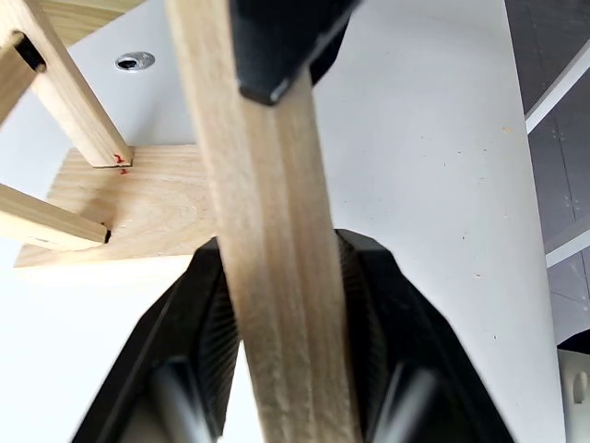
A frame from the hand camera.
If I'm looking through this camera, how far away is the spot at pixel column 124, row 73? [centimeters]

~41.5 centimeters

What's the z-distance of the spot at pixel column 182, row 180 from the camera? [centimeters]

~24.9 centimeters

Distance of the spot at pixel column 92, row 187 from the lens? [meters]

~0.244 meters

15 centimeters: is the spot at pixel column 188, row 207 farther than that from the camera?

yes

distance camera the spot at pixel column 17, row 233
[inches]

~6.6 inches

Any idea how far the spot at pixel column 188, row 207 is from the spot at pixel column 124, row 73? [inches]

~12.7 inches

